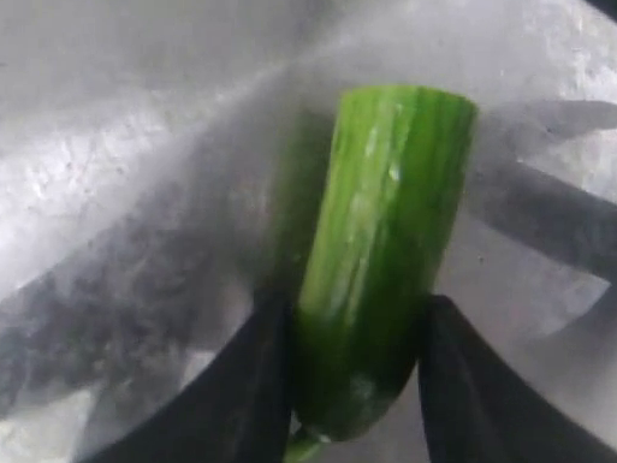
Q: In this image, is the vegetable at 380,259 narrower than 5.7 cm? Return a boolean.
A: True
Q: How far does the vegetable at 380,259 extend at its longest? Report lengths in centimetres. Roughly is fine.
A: 6
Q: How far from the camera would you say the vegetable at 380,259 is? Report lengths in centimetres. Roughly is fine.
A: 10
